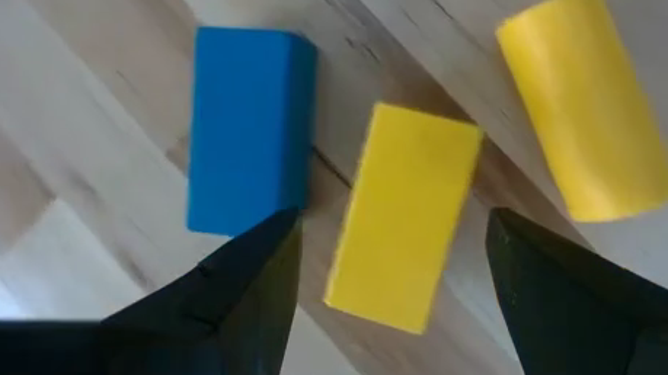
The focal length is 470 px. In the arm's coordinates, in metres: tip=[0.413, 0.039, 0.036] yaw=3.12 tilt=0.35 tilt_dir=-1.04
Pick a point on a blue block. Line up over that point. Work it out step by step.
Blue block: pixel (255, 63)
Where the gripper would land: (410, 217)
Gap right in the picture: about -0.043 m
Gap up in the picture: about 0.042 m
Picture right, in the arm's axes = (cos(yaw), sin(yaw)) = (cos(3.12), sin(3.12)) = (-1.000, 0.022)
Picture up, in the arm's axes = (-sin(yaw), cos(yaw)) = (-0.022, -1.000)
Move = gap right * picture right + gap up * picture up = -0.043 * (-1.000, 0.022) + 0.042 * (-0.022, -1.000) = (0.042, -0.043) m
Target = tip + move = (0.413, 0.039) + (0.042, -0.043) = (0.455, -0.004) m
Length of the move = sqrt(0.042^2 + (-0.043)^2) = 0.060 m
Lined up to begin with (within 0.02 m)? 0.060 >= 0.02, so no
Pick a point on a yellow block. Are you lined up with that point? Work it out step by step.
Yellow block: pixel (422, 146)
Where the gripper would land: (410, 217)
Gap right in the picture: about 0.003 m
Gap up in the picture: about 0.019 m
Picture right, in the arm's axes = (cos(yaw), sin(yaw)) = (cos(3.12), sin(3.12)) = (-1.000, 0.022)
Picture up, in the arm's axes = (-sin(yaw), cos(yaw)) = (-0.022, -1.000)
Move = gap right * picture right + gap up * picture up = 0.003 * (-1.000, 0.022) + 0.019 * (-0.022, -1.000) = (-0.003, -0.019) m
Target = tip + move = (0.413, 0.039) + (-0.003, -0.019) = (0.410, 0.020) m
Length of the move = sqrt((-0.003)^2 + (-0.019)^2) = 0.019 m
Lined up (within 0.02 m)? 0.019 < 0.02, so yes
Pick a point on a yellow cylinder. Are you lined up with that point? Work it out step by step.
Yellow cylinder: pixel (604, 146)
Where the gripper would land: (410, 217)
Gap right in the picture: about 0.050 m
Gap up in the picture: about 0.019 m
Picture right, in the arm's axes = (cos(yaw), sin(yaw)) = (cos(3.12), sin(3.12)) = (-1.000, 0.022)
Picture up, in the arm's axes = (-sin(yaw), cos(yaw)) = (-0.022, -1.000)
Move = gap right * picture right + gap up * picture up = 0.050 * (-1.000, 0.022) + 0.019 * (-0.022, -1.000) = (-0.050, -0.018) m
Target = tip + move = (0.413, 0.039) + (-0.050, -0.018) = (0.363, 0.021) m
Length of the move = sqrt((-0.050)^2 + (-0.018)^2) = 0.053 m
Lined up (within 0.02 m)? 0.053 >= 0.02, so no
